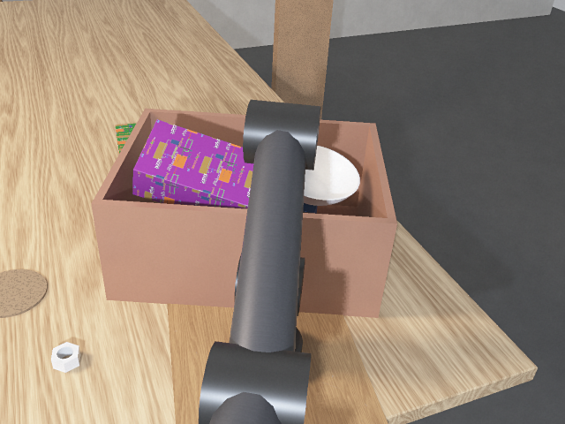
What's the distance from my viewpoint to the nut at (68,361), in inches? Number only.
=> 28.8
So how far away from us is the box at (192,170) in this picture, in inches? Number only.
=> 30.7
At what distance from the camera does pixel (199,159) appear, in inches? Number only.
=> 31.2
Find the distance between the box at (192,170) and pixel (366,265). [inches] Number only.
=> 10.7
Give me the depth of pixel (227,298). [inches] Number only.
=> 33.0
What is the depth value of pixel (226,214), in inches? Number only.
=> 29.7
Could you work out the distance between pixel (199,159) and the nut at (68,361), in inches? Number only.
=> 12.2
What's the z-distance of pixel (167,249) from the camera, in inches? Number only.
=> 31.2
